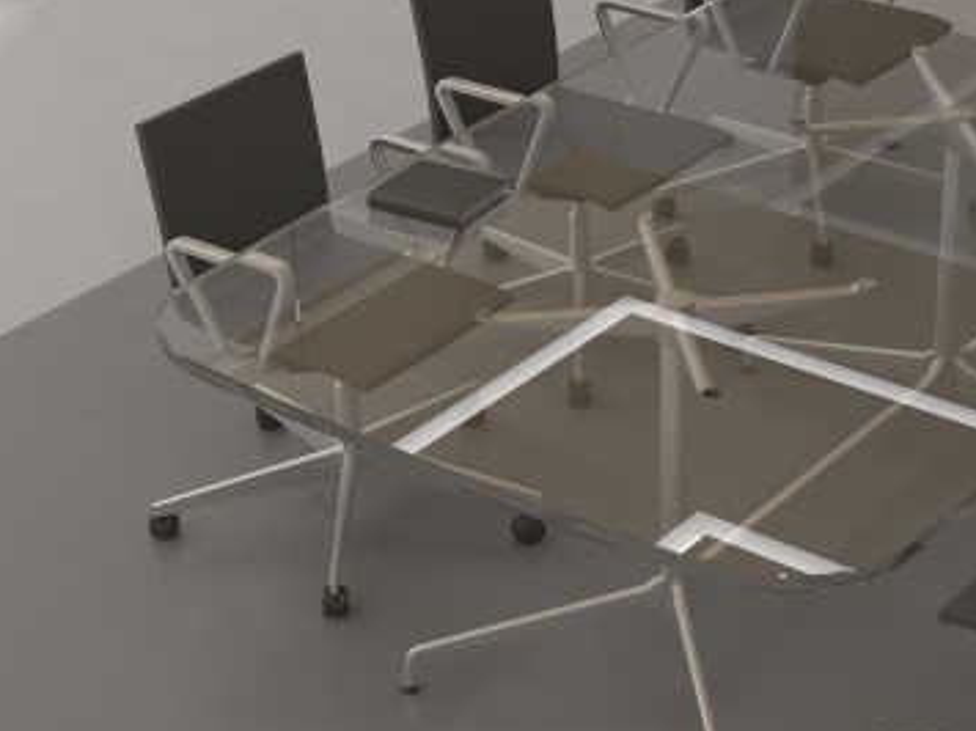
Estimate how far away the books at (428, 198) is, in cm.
413.4
